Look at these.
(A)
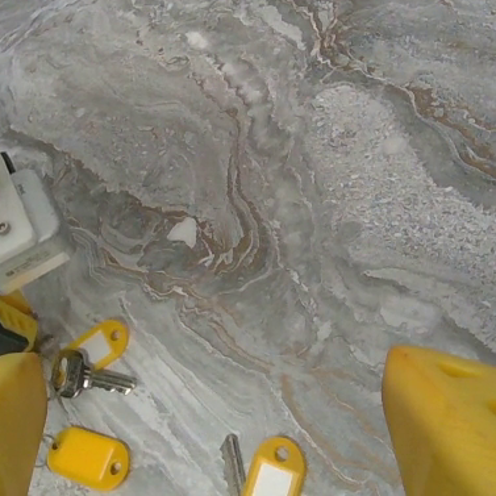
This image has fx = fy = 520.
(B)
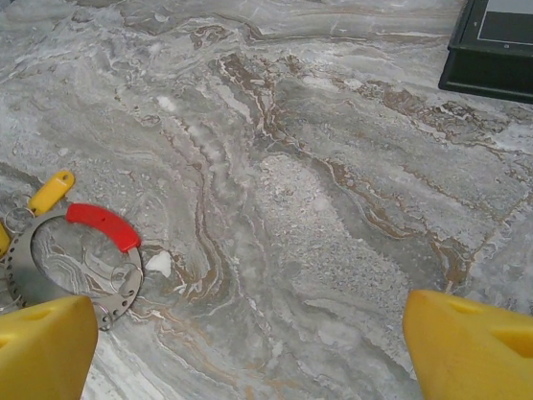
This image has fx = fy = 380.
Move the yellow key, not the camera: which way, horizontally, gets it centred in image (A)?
right
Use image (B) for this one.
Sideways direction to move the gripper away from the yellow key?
right
